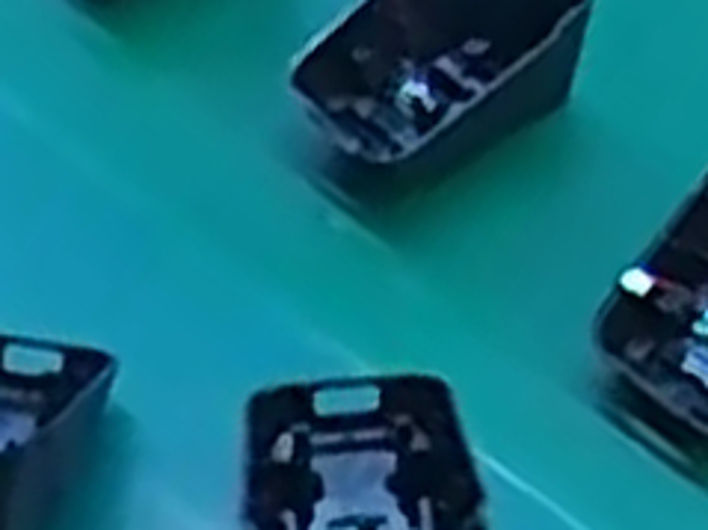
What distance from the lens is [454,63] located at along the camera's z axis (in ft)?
1.614

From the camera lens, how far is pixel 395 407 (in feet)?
1.365

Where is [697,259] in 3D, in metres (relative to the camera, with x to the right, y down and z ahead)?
(0.075, -0.001, 0.441)

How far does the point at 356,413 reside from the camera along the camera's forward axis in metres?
0.420

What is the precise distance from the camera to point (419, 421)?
40.7 cm

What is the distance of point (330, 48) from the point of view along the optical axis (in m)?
0.476

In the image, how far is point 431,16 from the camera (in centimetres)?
48.3

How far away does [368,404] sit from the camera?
42.2 cm

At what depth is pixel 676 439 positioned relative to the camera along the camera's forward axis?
1.409 ft

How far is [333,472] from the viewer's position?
0.416 metres
